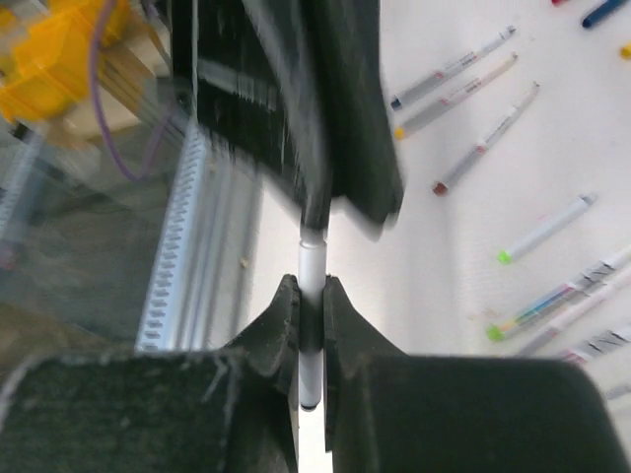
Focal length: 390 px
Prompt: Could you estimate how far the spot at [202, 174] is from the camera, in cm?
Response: About 45.5 cm.

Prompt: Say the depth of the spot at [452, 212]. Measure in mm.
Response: About 314 mm.

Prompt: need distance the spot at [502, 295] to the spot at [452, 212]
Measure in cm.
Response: About 7.7 cm.

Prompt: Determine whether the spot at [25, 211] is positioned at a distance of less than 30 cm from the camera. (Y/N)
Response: N.

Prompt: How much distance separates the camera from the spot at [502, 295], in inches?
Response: About 10.8 in.

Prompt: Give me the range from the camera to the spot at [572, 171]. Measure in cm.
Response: About 29.1 cm.

